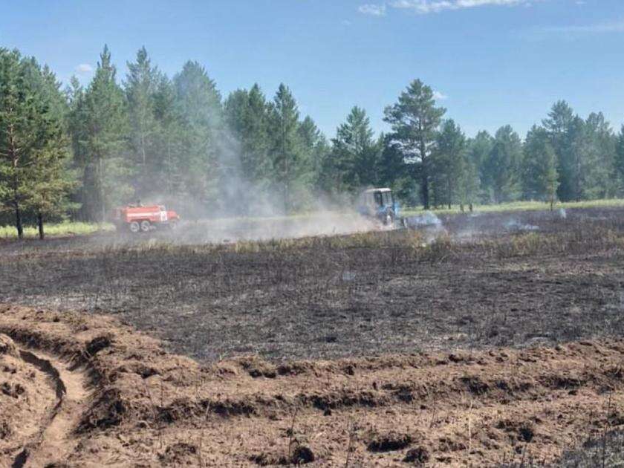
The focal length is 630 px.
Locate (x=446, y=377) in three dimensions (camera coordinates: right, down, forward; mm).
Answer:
(1688, 1800, 7816)

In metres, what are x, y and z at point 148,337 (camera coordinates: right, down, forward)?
(-2.80, 1.77, 10.72)

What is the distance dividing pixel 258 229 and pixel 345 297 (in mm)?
27044

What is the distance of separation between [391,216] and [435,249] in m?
16.8

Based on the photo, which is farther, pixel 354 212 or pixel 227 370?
pixel 354 212

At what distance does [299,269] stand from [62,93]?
61.0 m

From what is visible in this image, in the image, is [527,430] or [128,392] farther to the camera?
[128,392]

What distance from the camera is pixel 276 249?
25.1m

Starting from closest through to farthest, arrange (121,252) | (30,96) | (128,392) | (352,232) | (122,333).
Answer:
(128,392)
(122,333)
(121,252)
(352,232)
(30,96)

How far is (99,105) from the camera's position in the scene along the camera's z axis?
5334 centimetres

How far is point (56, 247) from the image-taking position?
1225 inches

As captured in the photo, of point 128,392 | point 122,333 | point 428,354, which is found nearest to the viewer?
point 128,392

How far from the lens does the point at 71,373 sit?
9.18 meters

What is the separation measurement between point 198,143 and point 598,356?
2282 inches

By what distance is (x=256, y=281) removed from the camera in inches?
666

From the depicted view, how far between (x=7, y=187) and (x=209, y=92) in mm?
37149

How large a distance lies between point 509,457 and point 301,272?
12689 mm

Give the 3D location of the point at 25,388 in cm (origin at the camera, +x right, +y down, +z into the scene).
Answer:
(-375, 202, 823)

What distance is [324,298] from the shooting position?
1399 centimetres

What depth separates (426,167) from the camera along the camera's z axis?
3025 inches

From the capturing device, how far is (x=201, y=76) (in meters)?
73.5

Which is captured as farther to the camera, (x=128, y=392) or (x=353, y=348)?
(x=353, y=348)

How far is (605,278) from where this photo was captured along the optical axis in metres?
15.0
